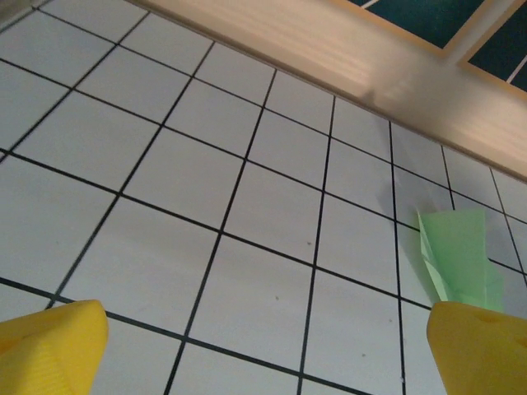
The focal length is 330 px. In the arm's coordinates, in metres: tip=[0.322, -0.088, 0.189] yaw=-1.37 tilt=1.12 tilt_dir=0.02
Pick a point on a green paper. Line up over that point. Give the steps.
Green paper: at (465, 277)
Spot straight below the gripper: (173, 385)
Offset right in the picture ≈ 0.288 m
Offset up in the picture ≈ 0.110 m
Picture right, in the arm's axes = (cos(yaw), sin(yaw)) = (cos(-1.37), sin(-1.37)) = (0.199, -0.980)
Picture up, in the arm's axes = (-sin(yaw), cos(yaw)) = (0.980, 0.199)
Move = offset right × picture right + offset up × picture up = 0.288 × (0.199, -0.980) + 0.110 × (0.980, 0.199) = (0.165, -0.260) m
Target = tip + move = (0.322, -0.088) + (0.165, -0.260) = (0.487, -0.348) m
Length of the move = √(0.165² + (-0.260)²) = 0.308 m
Lined up before the move (within 0.02 m)? 0.308 ≥ 0.02, so no
